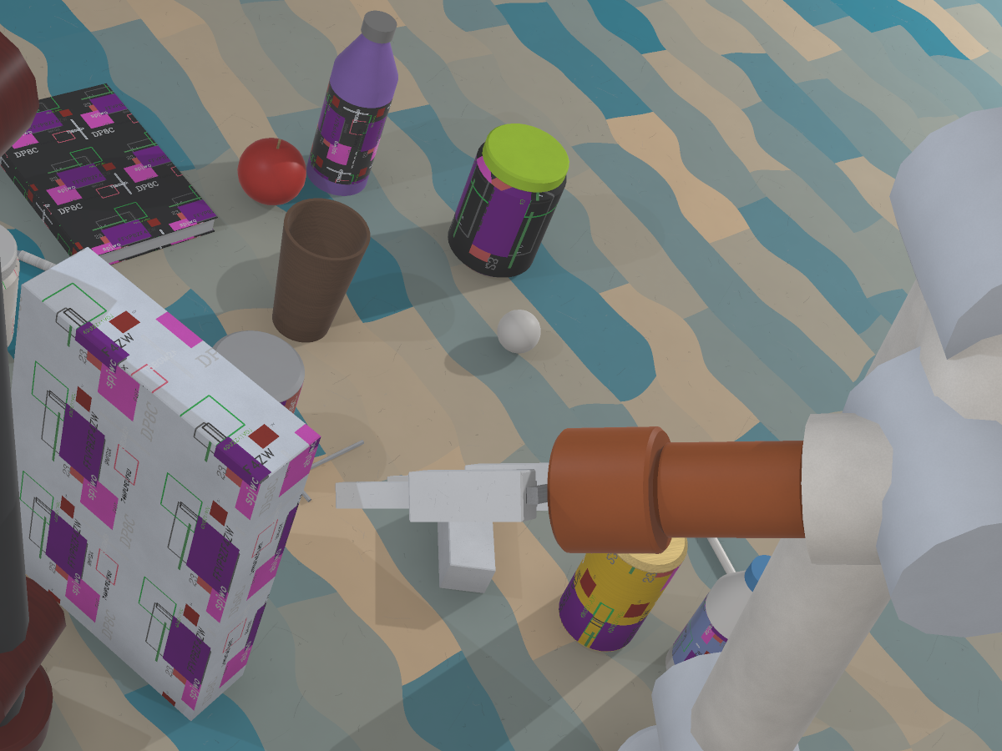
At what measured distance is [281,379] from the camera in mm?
1191

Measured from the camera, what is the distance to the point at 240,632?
3.498ft

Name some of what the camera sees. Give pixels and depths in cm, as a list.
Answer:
- bottle (355, 109): 143.2 cm
- can (616, 594): 118.8 cm

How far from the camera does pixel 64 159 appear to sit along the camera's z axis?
1408mm

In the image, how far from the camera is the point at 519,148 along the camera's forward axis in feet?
4.69

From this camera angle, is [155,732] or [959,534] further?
[155,732]

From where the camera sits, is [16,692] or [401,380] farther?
[401,380]

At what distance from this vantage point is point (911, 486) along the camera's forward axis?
27.24 inches

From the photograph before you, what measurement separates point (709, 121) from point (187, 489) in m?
0.98

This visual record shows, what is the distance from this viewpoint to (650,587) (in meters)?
1.18

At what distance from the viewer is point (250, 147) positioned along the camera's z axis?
144.3cm

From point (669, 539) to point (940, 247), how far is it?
7.72 inches

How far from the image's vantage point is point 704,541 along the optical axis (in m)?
1.36

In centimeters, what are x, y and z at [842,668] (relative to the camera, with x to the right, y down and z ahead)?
(20.8, 17.9, 95.7)

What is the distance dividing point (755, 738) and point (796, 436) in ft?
1.67

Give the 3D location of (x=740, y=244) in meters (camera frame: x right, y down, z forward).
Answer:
(0.250, -0.137, 1.639)

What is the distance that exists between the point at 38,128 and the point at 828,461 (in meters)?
0.95
